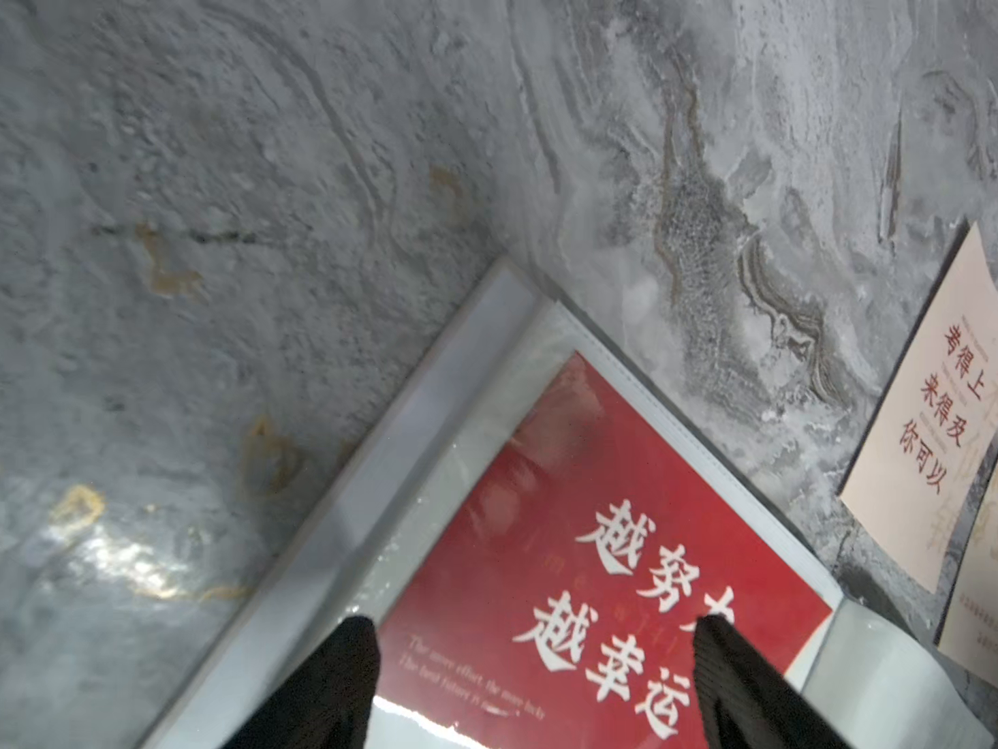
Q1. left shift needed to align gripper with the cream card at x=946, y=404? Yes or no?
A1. no

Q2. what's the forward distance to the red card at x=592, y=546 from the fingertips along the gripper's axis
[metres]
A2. Roughly 0.036 metres.

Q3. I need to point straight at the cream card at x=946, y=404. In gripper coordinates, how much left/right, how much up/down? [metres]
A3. Shift 0.202 metres to the right and 0.021 metres down.

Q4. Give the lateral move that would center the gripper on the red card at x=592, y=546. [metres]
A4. Roughly 0.015 metres to the right.

